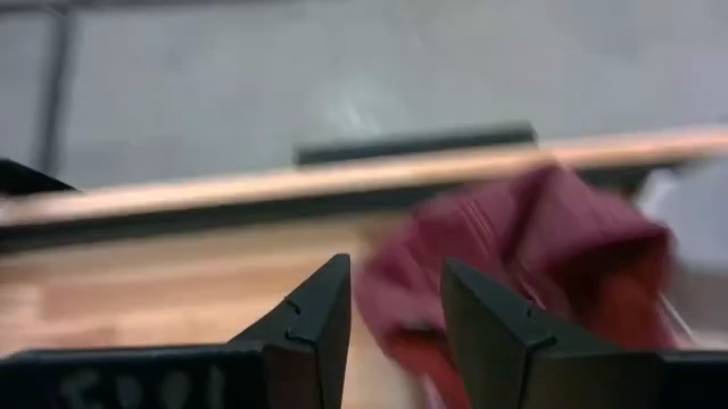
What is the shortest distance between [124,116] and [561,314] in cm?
150.1

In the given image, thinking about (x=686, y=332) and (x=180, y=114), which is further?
(x=180, y=114)

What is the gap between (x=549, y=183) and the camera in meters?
0.271

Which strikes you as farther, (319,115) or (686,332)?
(319,115)

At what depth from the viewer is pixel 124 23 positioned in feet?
4.717

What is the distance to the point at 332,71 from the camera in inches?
55.42

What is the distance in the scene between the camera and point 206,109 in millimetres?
1329

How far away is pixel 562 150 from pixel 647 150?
2.73 inches

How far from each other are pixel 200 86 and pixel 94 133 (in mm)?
394

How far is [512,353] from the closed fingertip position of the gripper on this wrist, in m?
0.047

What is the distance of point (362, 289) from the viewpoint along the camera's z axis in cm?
24.9

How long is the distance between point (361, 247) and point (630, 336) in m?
0.196

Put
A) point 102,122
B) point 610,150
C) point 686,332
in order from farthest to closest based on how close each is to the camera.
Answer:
point 102,122 → point 610,150 → point 686,332

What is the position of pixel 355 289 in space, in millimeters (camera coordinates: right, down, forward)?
(-8, 56, 254)

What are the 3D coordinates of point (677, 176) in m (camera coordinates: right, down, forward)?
(0.217, -0.022, 0.255)

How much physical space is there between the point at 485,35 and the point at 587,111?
492 millimetres

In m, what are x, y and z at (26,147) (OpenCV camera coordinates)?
(-1.167, -0.207, 1.250)

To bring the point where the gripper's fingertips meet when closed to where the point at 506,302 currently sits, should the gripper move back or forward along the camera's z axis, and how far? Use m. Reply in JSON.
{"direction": "back", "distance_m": 0.034}

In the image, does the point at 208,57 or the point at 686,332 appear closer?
the point at 686,332

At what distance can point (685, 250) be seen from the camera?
228mm

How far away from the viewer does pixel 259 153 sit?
127.8cm

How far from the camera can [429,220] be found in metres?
0.272

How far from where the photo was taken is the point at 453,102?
1.369 metres

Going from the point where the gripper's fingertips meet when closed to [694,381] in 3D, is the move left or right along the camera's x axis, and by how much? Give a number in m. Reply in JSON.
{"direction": "right", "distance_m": 0.023}

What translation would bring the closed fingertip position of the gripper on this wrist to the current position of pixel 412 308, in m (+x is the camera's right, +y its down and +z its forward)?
(0.018, 0.043, 0.115)

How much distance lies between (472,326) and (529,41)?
5.446 ft

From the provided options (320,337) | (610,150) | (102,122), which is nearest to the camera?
(320,337)
